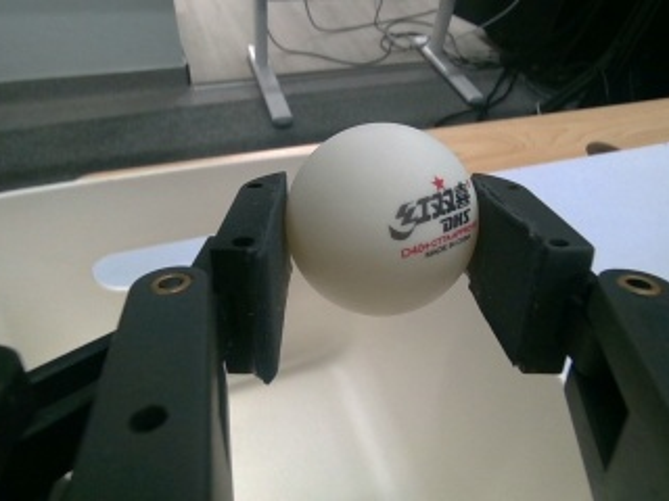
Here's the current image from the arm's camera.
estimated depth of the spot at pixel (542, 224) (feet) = 0.3
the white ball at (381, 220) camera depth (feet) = 0.3
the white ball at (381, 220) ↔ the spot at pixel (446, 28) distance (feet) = 6.8
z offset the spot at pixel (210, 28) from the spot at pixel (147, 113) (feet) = 1.5
